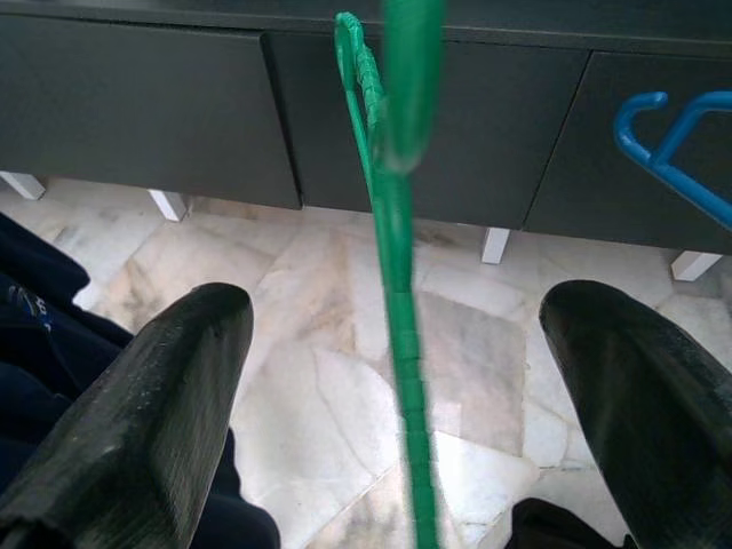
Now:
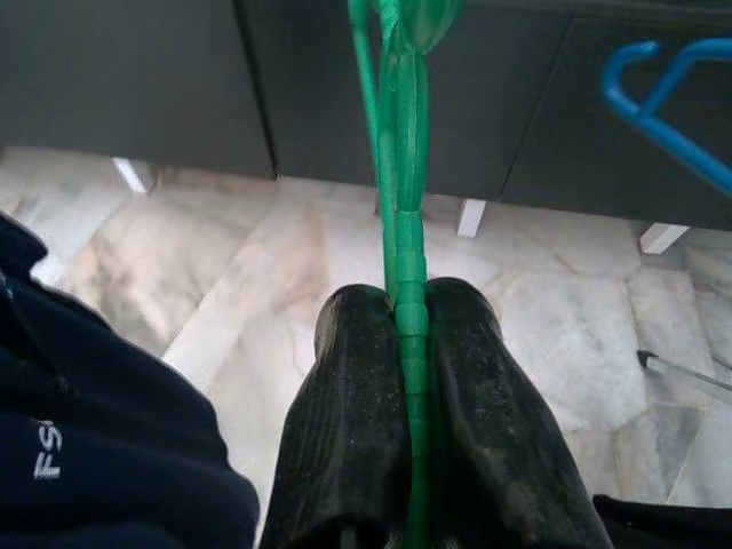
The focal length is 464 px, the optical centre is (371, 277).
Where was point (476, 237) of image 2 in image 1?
[500, 263]
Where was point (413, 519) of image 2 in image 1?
on the gripper
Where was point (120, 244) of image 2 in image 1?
[152, 268]
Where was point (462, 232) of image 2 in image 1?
[486, 259]
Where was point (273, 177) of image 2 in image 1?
[299, 207]
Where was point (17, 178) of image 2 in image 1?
[60, 207]
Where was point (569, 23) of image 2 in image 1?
[588, 58]
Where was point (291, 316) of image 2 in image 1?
[315, 341]
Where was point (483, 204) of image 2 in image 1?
[506, 232]
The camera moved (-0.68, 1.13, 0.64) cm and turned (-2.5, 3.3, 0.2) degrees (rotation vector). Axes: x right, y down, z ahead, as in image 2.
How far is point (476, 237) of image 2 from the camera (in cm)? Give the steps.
Match in image 1: (500, 263)
Lens distortion: small
Without the rotation = (500, 263) rotated by (2.5, -3.3, -0.2) degrees = (472, 243)
Shift in y = 243 - 237 = 6 px, too small to triangulate
Depth ≈ 96.3 cm
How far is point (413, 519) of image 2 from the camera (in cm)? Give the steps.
Match in image 1: it moves with the camera, so can't triangulate
Depth ≈ 6.9 cm
